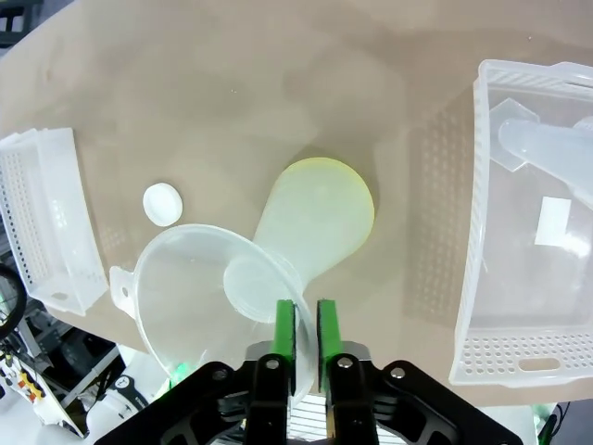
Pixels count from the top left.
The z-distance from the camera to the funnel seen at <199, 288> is 0.17 meters.
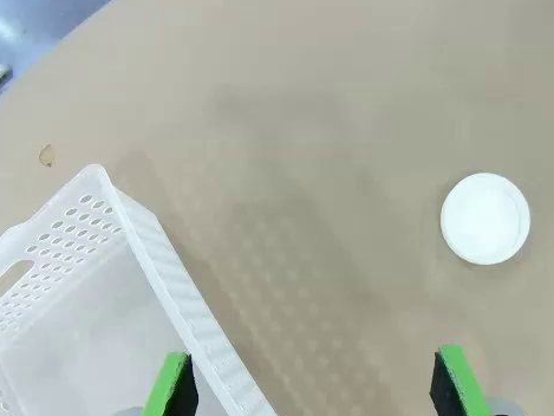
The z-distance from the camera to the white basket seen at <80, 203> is 0.21 meters.
